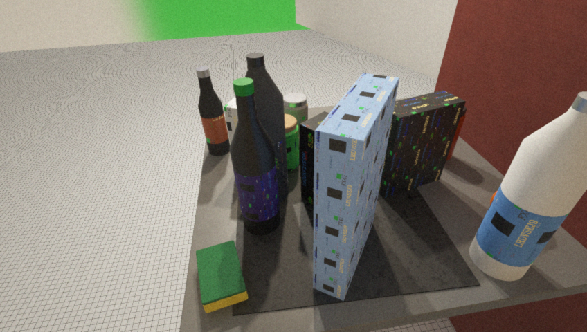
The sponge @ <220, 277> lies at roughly 497 millimeters from the camera.
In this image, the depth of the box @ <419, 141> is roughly 611 millimeters.
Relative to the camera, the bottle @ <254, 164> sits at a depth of 497 millimeters.
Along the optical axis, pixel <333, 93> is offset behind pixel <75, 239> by 1304 millimeters.
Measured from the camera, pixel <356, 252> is 479 millimeters away.
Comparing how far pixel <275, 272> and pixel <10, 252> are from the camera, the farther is pixel <10, 252>.
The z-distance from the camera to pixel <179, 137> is 2310 millimeters.
